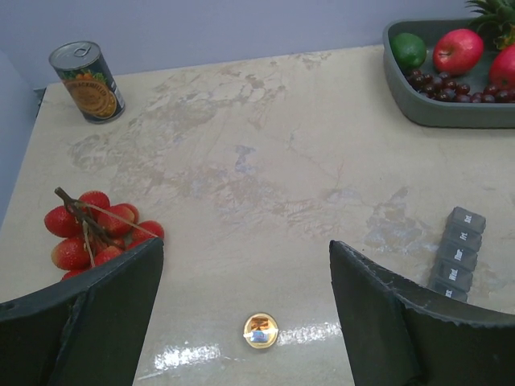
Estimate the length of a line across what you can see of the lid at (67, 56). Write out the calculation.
Actual size ≈ 7.3 cm
Endpoints: (49, 60), (100, 51)
Size in the image = √((100 − 49)² + (60 − 51)²) = 52 px
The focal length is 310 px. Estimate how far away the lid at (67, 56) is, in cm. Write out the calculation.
Depth = focal length × actual size / size in the image = 310 × 7.3 / 52 = 43.5 cm
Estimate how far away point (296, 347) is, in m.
0.340
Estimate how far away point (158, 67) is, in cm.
62.1
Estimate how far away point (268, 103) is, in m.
0.563
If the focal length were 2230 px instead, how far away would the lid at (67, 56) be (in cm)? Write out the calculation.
Depth = focal length × actual size / size in the image = 2230 × 7.3 / 52 = 313.1 cm
